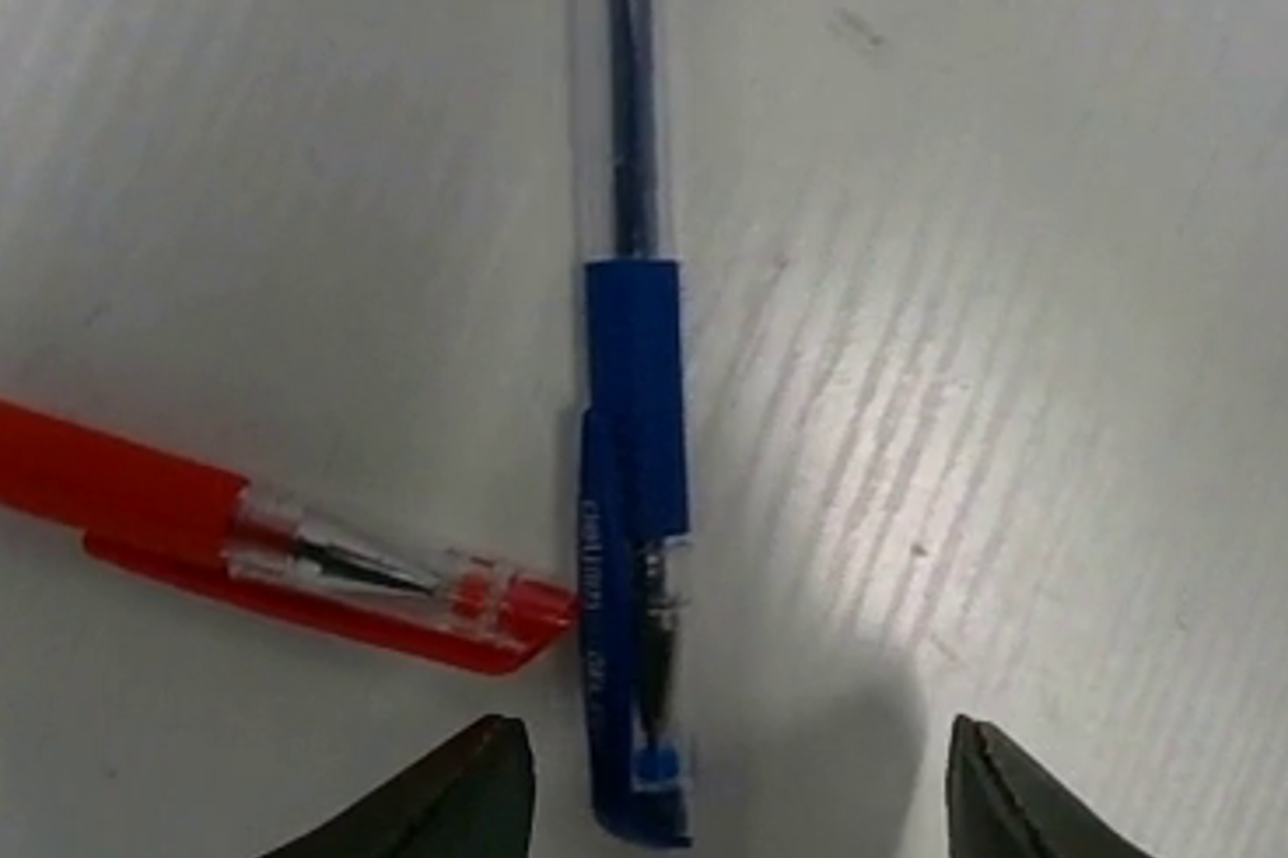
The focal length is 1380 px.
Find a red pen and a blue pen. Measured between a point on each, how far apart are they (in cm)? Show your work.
Red pen: pixel (173, 520), depth ≈ 14.1 cm
Blue pen: pixel (631, 281), depth ≈ 14.4 cm
Difference in the image plane ≈ 5.3 cm
Depth difference = 14.4 − 14.1 = 0.3 cm
Total distance = √(difference in the image plane² + depth difference²) = √(5.3² + 0.3²) = 5.3 cm
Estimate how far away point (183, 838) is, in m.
0.151
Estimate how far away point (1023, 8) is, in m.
0.152
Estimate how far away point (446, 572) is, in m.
0.148
